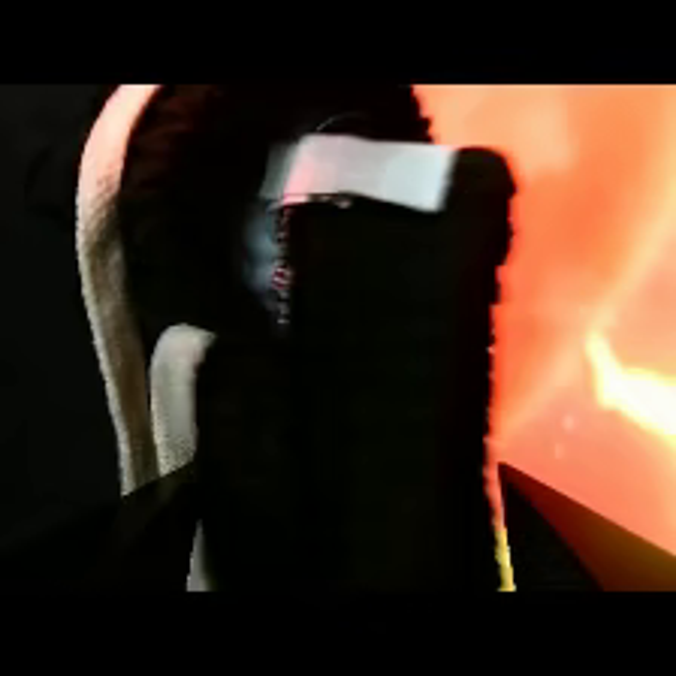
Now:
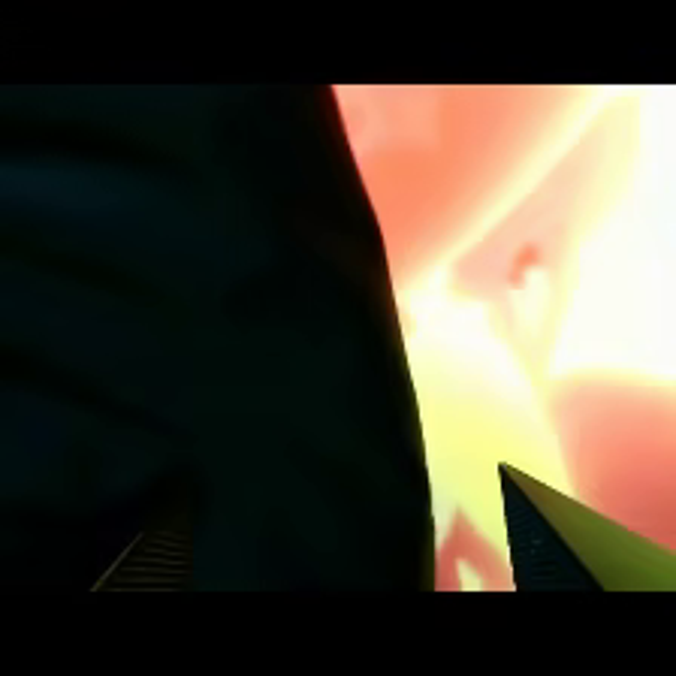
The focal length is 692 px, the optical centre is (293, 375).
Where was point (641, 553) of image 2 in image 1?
on the gripper
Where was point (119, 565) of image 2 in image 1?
on the gripper
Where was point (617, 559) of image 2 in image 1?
on the gripper
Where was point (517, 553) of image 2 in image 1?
on the gripper
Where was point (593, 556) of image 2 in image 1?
on the gripper
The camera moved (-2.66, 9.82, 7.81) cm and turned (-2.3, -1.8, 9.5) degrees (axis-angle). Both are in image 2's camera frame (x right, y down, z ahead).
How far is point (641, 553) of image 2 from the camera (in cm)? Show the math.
In image 1: it moves with the camera, so can't triangulate
Depth by eye: about 11.6 cm
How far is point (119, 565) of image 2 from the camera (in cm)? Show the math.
In image 1: it moves with the camera, so can't triangulate
Depth by eye: about 11.9 cm
